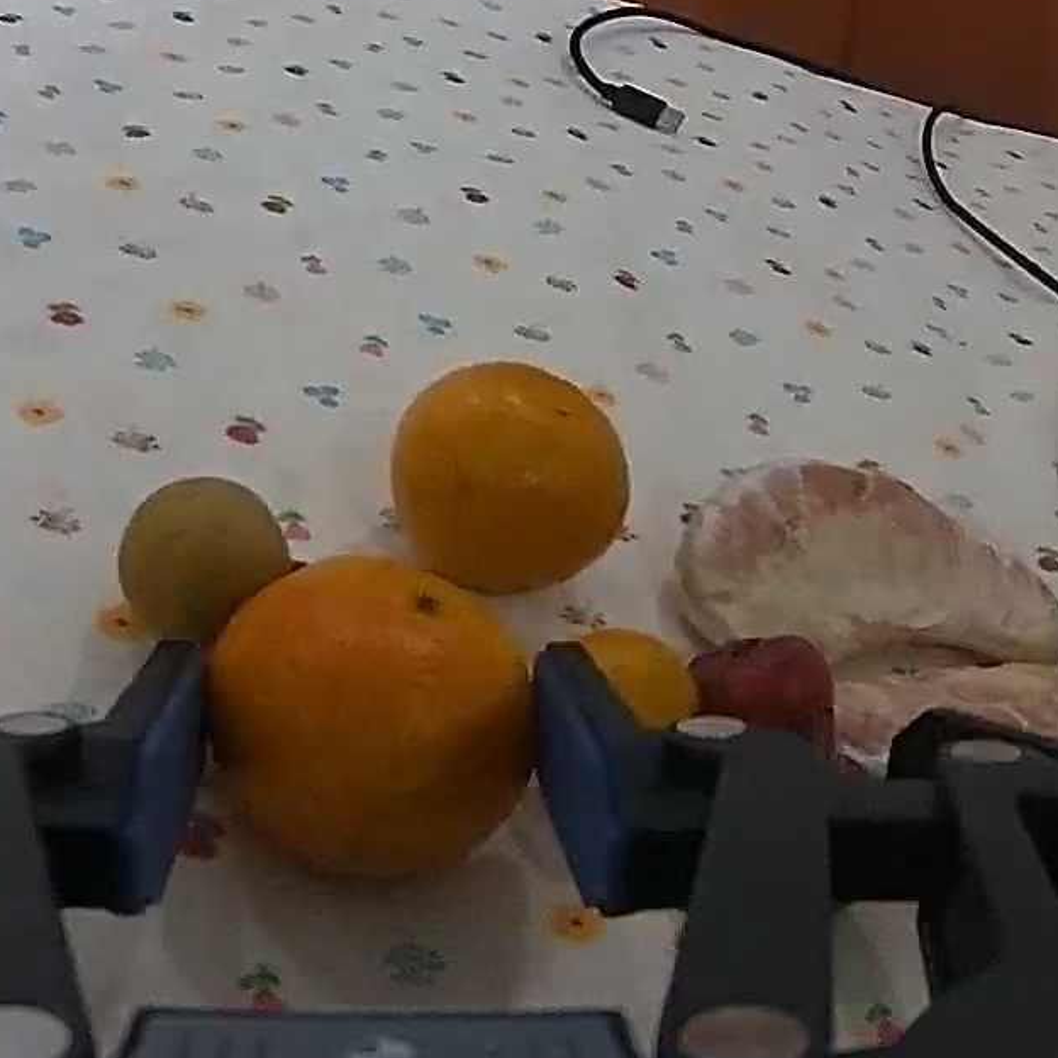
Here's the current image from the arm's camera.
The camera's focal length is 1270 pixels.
> If a detector's box slid from the small green fruit at pixel (206,545) onto the small orange fruit at pixel (507,475) by mistake, did it slide right or left?
right
> Tracing a straight line with your finger from the small orange fruit at pixel (507,475) toward the small green fruit at pixel (206,545), do you move right or left?
left
